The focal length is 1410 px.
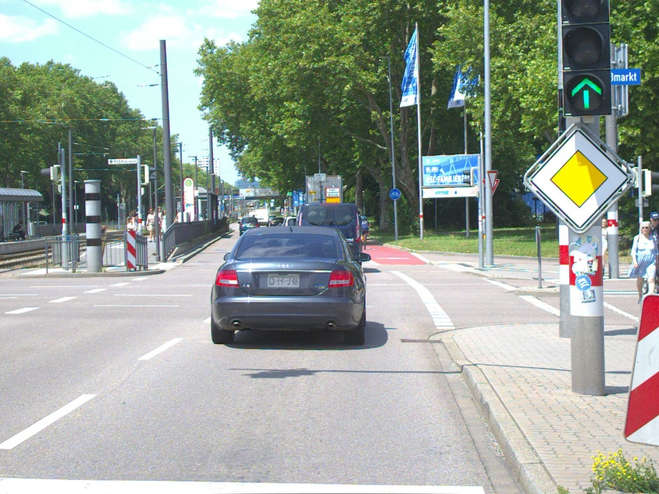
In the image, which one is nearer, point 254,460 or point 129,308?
point 254,460

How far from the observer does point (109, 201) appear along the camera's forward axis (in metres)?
37.6

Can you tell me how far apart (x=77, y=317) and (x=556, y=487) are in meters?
14.9

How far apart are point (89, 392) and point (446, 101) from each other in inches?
2673

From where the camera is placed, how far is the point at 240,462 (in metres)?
8.89

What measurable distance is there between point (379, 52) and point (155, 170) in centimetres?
3058

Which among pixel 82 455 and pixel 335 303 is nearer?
pixel 82 455

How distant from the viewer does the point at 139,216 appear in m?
43.2

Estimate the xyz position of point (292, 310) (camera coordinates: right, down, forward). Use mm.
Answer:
(-409, 698, 15644)

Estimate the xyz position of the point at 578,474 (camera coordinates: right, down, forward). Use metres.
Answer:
(1.35, 1.23, 7.69)

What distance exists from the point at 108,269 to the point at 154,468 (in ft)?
96.5

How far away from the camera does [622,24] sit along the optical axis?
51.1m

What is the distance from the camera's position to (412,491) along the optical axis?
26.4 ft

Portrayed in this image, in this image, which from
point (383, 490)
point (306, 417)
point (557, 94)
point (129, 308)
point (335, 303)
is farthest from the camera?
point (557, 94)

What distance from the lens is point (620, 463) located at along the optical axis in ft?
24.7

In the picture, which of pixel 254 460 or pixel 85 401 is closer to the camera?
pixel 254 460

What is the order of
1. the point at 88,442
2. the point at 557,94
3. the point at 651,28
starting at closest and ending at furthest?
the point at 88,442 → the point at 651,28 → the point at 557,94

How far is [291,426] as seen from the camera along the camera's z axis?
10558 millimetres

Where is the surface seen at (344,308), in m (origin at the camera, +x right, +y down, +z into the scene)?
(0.17, 0.68, 15.75)

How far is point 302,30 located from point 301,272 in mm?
58606

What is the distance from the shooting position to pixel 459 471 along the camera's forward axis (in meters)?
8.76

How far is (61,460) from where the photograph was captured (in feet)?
29.3

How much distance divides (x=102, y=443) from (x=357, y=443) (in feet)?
5.77
